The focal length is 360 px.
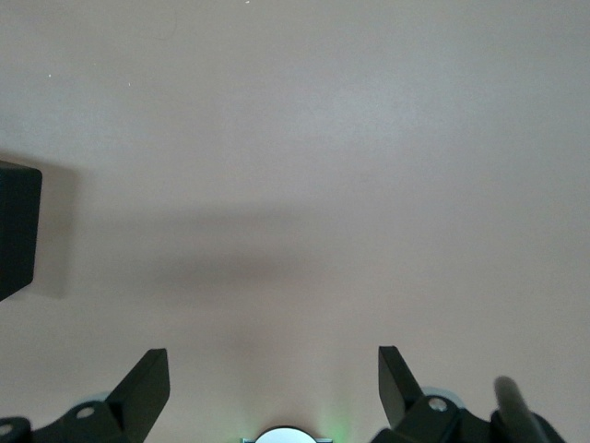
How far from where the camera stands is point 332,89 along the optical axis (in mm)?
597

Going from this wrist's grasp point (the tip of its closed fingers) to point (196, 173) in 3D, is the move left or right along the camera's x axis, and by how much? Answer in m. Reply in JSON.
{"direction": "left", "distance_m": 0.168}

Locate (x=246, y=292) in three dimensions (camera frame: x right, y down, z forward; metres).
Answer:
(-0.096, 0.130, 0.673)

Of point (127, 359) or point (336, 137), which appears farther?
point (127, 359)

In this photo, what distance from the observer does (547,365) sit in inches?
26.61

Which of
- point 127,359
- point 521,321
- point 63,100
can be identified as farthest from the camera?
point 127,359

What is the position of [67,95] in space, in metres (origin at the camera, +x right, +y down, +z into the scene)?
(-0.400, -0.222, 0.615)

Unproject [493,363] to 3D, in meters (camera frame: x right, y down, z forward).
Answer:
(0.377, 0.269, 0.680)

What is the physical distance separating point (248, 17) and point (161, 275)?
48.0cm

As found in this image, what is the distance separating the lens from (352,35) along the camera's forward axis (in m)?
0.580

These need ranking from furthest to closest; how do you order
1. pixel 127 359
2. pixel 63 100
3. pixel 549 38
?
pixel 127 359 → pixel 63 100 → pixel 549 38

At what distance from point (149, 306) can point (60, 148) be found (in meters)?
0.331

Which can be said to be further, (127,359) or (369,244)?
(127,359)

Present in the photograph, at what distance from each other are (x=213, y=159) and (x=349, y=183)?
243mm

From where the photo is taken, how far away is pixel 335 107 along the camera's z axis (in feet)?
1.979

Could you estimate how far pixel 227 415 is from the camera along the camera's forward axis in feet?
2.376

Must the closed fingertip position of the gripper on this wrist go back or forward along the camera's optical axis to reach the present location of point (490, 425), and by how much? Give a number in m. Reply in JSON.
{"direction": "back", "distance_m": 0.065}

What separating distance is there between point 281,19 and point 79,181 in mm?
454

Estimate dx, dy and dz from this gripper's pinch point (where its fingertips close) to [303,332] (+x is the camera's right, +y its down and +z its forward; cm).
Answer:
(2.3, 15.1, 52.0)

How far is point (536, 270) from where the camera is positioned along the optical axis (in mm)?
642

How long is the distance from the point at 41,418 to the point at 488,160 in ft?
3.333

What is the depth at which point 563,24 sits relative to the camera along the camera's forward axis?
564 millimetres

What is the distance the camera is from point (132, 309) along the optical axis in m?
0.687

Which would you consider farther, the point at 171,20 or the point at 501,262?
the point at 501,262

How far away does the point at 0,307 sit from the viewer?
0.694 metres

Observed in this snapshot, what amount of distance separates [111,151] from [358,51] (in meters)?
0.461

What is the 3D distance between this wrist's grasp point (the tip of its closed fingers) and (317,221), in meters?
0.485
